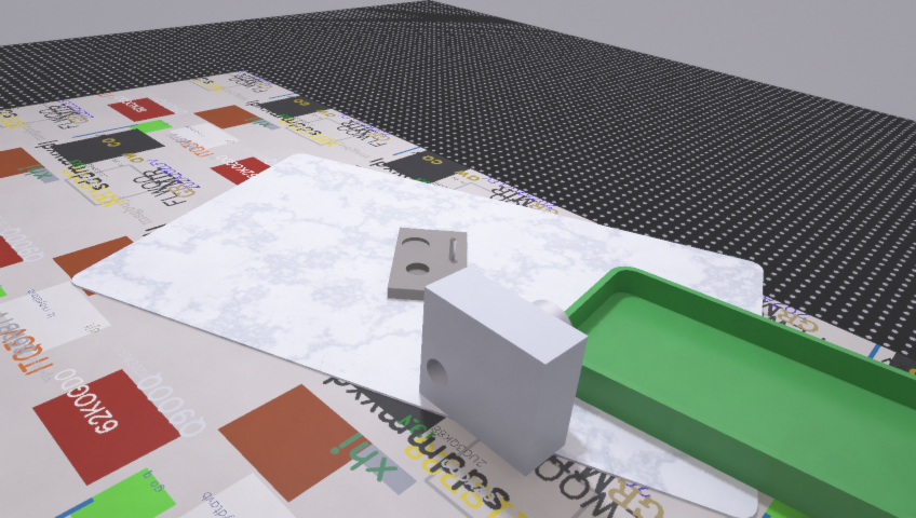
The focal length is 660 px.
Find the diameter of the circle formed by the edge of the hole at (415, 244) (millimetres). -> 29
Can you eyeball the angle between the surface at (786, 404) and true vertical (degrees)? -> 90
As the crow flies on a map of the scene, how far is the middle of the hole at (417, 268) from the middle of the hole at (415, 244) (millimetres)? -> 50
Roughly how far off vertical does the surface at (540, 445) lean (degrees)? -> 0
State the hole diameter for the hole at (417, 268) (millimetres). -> 24
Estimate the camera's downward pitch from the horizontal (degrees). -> 31
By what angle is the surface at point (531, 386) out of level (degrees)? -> 90
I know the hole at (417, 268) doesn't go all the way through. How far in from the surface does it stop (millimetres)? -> 8
